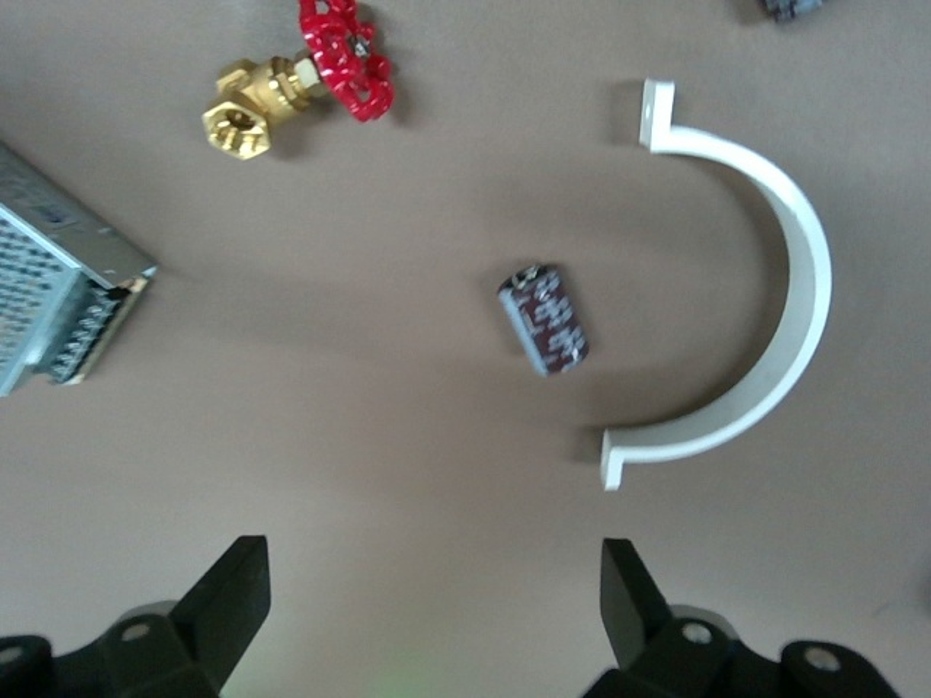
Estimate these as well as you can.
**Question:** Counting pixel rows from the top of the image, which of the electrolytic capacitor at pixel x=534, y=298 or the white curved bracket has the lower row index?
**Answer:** The electrolytic capacitor

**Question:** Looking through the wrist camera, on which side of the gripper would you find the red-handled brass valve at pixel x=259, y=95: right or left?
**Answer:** Left

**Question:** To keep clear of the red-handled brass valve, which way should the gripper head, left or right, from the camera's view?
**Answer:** Right

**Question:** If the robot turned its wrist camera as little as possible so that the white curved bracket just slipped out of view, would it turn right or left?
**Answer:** Left

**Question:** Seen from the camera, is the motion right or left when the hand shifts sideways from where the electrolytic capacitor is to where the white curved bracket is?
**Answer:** Right

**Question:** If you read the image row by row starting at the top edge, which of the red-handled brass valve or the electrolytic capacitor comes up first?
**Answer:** The red-handled brass valve

